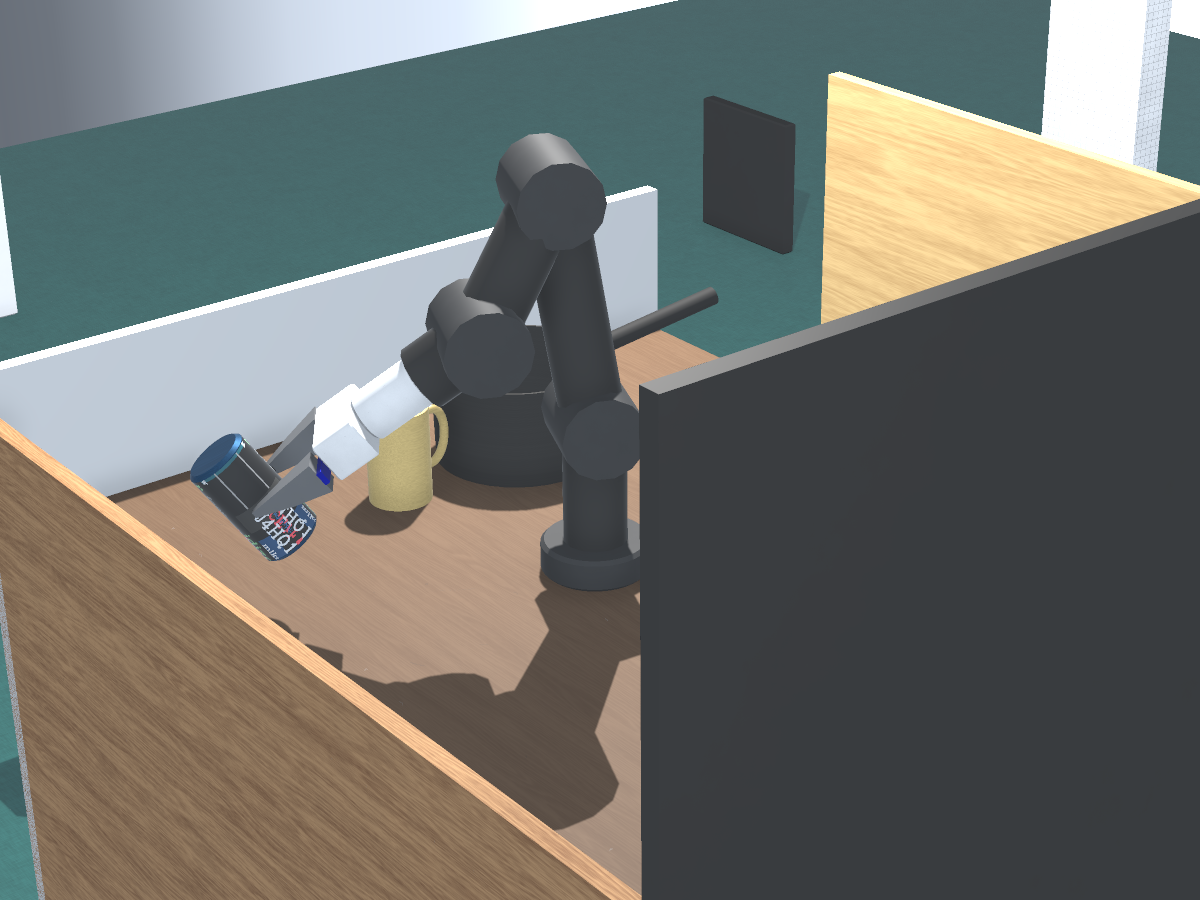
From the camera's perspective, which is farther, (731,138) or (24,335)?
(731,138)

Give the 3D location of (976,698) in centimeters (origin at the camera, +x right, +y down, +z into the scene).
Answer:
(29.2, 19.2, 182.5)

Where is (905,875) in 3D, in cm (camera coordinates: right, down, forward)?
(23.9, 33.3, 184.6)

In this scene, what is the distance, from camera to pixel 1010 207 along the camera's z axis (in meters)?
2.933

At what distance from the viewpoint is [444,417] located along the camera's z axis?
2620mm

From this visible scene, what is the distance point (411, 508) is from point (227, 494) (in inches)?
13.09

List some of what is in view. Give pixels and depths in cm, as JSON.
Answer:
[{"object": "can", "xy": [242, 492], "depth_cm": 229.3}]

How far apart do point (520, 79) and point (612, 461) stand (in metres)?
5.074

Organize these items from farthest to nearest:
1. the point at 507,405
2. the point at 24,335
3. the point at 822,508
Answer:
the point at 24,335, the point at 507,405, the point at 822,508

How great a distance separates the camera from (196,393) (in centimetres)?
265.3

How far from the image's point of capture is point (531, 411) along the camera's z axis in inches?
102.03

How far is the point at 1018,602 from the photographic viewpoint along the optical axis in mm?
1817

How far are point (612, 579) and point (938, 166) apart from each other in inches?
34.98

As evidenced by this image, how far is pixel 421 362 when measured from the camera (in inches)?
88.50

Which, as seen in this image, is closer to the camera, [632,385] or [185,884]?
[185,884]

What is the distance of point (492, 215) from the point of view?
20.281 feet

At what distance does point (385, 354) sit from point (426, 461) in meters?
0.264

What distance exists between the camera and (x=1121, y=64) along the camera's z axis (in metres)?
4.230
